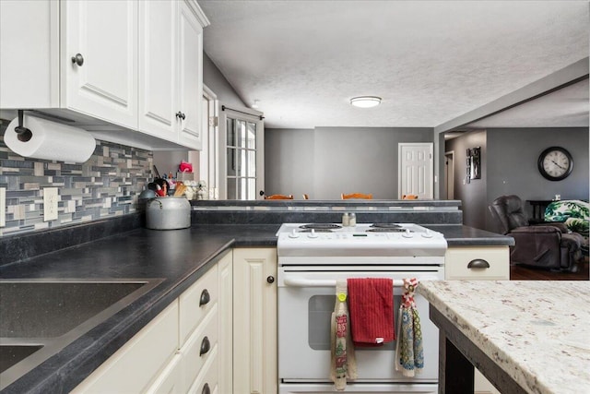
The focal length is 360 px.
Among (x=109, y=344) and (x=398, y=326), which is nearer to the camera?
(x=109, y=344)

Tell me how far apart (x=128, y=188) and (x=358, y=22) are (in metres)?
2.07

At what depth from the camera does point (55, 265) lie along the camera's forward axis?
1138mm

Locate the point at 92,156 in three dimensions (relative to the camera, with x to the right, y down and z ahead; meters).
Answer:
(-0.90, -0.18, 1.61)

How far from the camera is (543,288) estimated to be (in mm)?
756

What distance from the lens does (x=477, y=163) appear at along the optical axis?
25.6ft

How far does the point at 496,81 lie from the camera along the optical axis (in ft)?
14.2

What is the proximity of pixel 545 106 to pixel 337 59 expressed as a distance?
12.8 ft

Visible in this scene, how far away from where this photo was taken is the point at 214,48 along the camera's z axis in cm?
332

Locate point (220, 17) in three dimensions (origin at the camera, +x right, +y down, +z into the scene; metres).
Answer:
(-0.54, -1.32, 2.65)

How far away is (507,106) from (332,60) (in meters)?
2.86

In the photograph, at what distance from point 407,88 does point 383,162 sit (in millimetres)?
3166

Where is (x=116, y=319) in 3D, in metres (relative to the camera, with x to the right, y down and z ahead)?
(-0.33, 0.23, 0.68)

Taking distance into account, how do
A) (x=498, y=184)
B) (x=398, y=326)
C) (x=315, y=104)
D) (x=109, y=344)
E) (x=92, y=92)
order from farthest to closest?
1. (x=498, y=184)
2. (x=315, y=104)
3. (x=398, y=326)
4. (x=92, y=92)
5. (x=109, y=344)

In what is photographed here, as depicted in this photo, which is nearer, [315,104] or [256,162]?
[256,162]

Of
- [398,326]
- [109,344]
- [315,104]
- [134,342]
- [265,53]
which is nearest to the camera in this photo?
[109,344]

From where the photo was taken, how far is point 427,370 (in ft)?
5.65

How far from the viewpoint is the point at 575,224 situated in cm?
581

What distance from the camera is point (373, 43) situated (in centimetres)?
322

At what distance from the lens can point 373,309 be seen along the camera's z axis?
1.63 m

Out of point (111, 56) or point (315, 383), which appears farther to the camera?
point (315, 383)

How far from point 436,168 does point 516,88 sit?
120 inches

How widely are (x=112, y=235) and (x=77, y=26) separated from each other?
3.49 feet
